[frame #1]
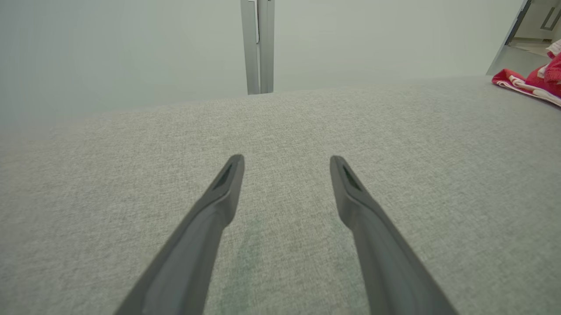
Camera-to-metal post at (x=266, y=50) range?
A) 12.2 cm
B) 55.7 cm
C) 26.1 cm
B
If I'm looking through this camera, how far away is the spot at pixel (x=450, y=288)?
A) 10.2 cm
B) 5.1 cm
A
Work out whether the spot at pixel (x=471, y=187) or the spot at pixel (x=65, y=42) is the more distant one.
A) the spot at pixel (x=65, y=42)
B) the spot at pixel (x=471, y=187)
A
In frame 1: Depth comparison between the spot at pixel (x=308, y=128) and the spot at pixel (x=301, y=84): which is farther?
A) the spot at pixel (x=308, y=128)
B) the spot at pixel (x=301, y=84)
B
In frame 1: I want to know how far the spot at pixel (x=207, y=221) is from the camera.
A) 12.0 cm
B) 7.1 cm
B
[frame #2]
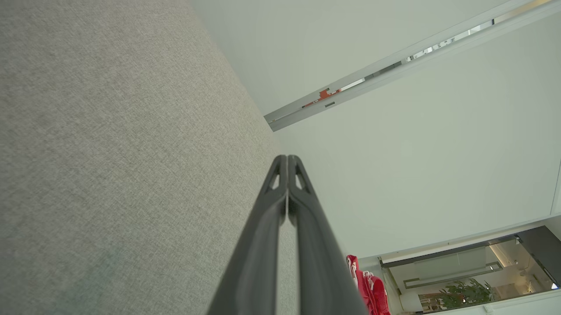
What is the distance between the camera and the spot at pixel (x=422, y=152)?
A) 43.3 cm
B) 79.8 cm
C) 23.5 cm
B
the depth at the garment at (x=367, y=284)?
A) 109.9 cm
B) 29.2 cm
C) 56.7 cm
C
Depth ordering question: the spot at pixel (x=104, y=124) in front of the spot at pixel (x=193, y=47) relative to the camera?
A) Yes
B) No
A
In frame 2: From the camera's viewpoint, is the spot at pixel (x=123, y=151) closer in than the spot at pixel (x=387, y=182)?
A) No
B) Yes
B
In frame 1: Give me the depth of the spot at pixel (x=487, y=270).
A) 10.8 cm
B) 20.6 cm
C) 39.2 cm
A
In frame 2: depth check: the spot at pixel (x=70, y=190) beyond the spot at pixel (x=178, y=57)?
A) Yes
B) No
B
